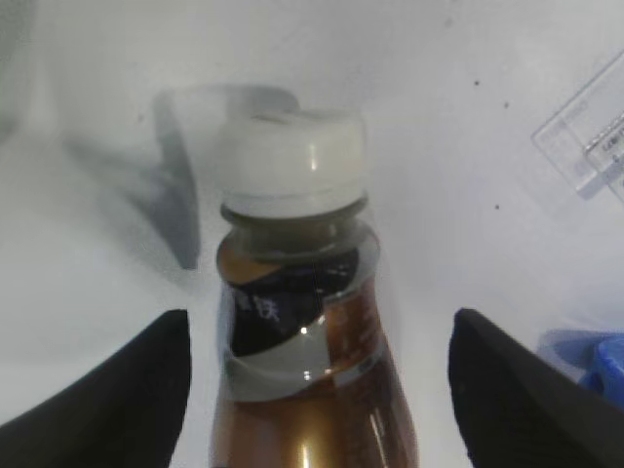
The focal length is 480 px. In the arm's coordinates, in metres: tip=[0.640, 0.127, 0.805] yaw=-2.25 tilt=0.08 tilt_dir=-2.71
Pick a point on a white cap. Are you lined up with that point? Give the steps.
White cap: pixel (285, 165)
Spot straight below the gripper: (321, 344)
Error right in the picture: about -0.008 m
Error up in the picture: about 0.050 m
Picture right, in the arm's axes = (cos(yaw), sin(yaw)) = (cos(-2.25), sin(-2.25)) = (-0.628, -0.778)
Picture up, in the arm's axes = (-sin(yaw), cos(yaw)) = (0.778, -0.628)
Move = error right * picture right + error up * picture up = -0.008 * (-0.628, -0.778) + 0.050 * (0.778, -0.628) = (0.044, -0.025) m
Target = tip + move = (0.640, 0.127) + (0.044, -0.025) = (0.684, 0.102) m
Length of the move = sqrt(0.044^2 + (-0.025)^2) = 0.051 m
Lined up (within 0.02 m)? 0.051 >= 0.02, so no
